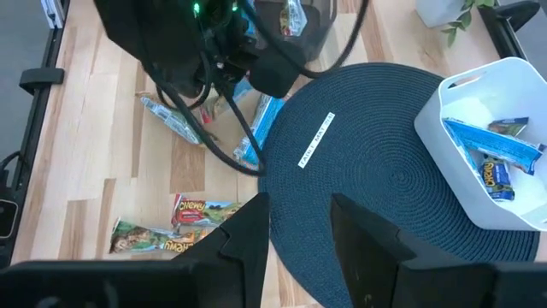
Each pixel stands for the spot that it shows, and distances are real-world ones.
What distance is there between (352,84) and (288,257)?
275mm

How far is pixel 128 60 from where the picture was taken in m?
0.440

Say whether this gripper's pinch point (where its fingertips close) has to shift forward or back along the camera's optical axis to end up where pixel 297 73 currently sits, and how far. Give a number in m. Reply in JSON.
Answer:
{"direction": "forward", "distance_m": 0.165}

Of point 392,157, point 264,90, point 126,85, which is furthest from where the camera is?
point 126,85

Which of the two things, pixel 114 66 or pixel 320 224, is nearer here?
pixel 320 224

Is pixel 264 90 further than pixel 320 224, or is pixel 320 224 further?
pixel 320 224

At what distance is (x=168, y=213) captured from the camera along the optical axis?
1.173 feet

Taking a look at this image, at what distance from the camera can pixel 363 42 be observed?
46.6 cm

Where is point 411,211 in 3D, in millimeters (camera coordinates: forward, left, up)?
(367, -181, -74)

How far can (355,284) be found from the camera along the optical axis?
0.270 ft

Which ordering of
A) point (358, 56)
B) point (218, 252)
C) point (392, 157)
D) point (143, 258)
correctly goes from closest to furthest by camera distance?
point (218, 252) → point (143, 258) → point (392, 157) → point (358, 56)

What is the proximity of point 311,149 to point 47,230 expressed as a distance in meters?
0.356

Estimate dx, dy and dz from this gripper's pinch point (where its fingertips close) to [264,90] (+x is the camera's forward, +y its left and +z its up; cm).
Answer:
(16.3, 2.1, 8.3)

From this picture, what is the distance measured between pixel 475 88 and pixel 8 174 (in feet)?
2.151

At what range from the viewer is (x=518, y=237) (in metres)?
0.358

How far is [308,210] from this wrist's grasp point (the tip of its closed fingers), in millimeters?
262

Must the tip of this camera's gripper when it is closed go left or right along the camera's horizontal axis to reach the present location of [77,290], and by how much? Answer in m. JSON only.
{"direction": "left", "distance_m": 0.036}

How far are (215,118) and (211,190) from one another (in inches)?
4.19

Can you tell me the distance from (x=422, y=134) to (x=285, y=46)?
0.801 ft

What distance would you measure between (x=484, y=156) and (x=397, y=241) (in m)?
0.400

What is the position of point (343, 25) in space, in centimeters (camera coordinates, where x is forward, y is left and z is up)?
(47.8, -11.8, 22.5)

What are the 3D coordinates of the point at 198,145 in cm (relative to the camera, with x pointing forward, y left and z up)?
(39.2, 10.7, 1.4)

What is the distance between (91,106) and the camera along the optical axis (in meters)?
0.409

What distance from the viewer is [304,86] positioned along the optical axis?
0.430m

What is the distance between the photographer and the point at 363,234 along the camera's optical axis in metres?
0.075

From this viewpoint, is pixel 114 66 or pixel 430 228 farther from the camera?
pixel 114 66

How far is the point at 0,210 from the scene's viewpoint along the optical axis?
32.3 cm
